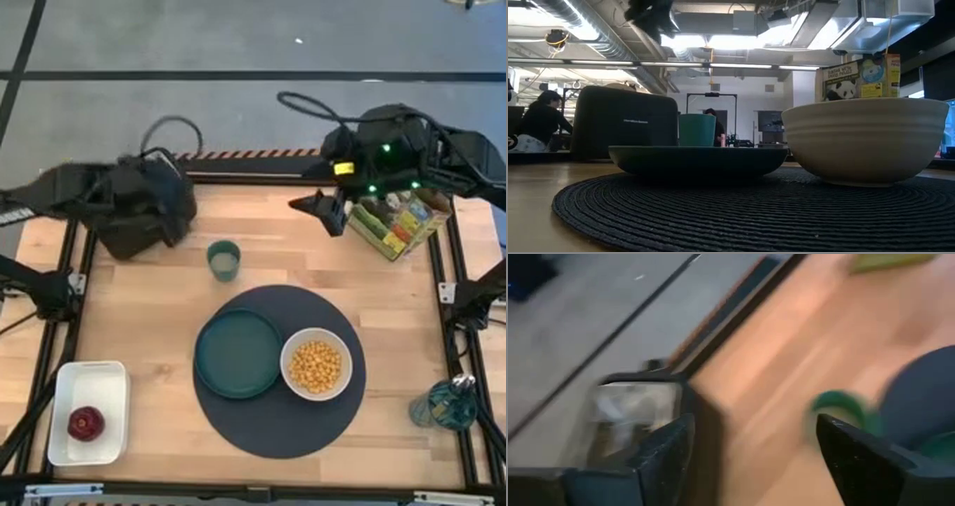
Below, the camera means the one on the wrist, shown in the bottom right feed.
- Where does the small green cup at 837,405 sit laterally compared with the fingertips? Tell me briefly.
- About 13.3 centimeters to the right.
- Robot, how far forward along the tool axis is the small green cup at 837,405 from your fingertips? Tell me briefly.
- Around 18.7 centimeters forward.
